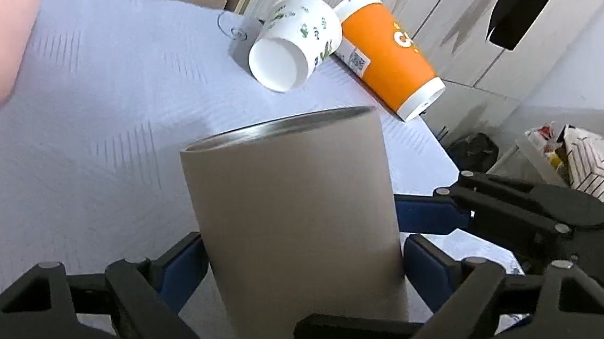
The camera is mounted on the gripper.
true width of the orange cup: 6.9 cm
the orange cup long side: 14.2 cm
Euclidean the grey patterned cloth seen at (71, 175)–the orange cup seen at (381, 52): 30.8 cm
